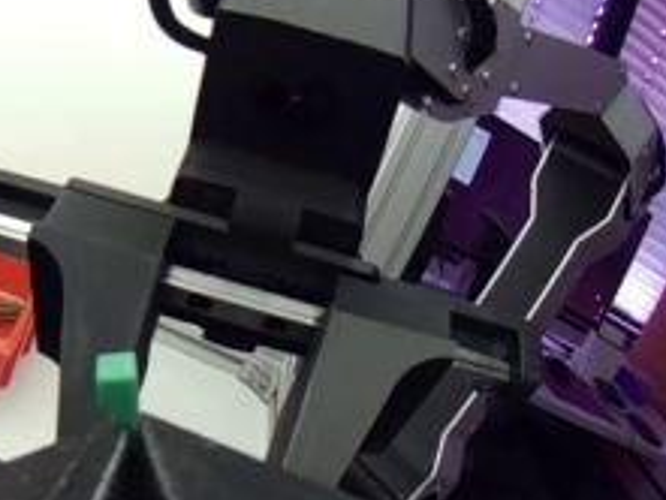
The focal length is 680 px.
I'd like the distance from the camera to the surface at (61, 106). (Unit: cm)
76.2 centimeters
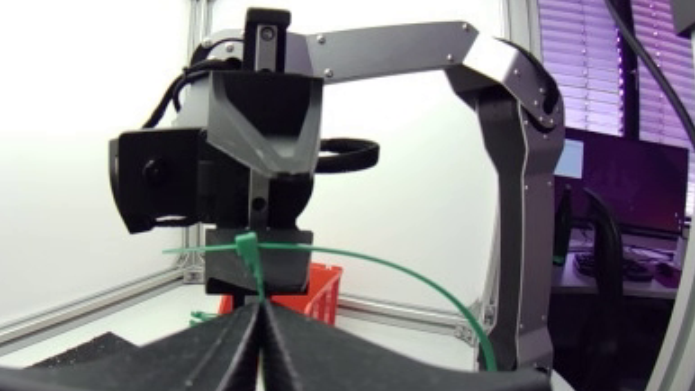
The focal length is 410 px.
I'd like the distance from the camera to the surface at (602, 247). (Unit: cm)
100.8 centimeters
